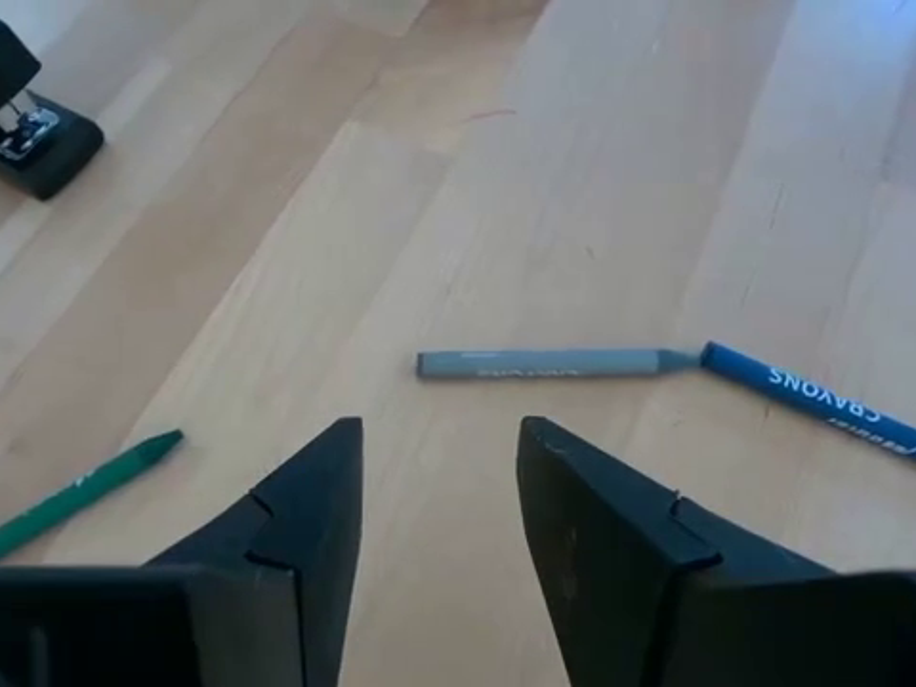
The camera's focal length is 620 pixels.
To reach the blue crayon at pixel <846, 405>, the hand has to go right.
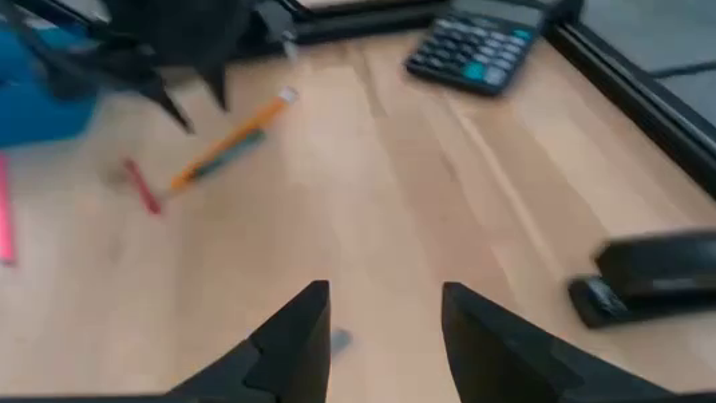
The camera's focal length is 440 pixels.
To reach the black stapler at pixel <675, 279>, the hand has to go right.
